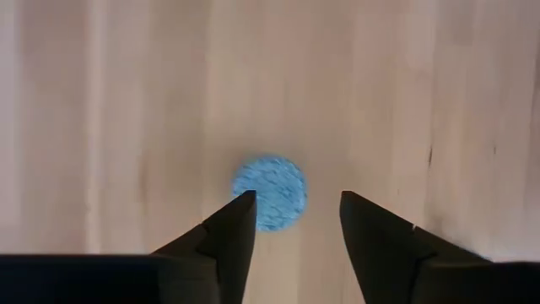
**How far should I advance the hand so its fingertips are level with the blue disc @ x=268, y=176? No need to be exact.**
4 inches.

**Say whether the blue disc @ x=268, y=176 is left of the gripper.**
Yes.

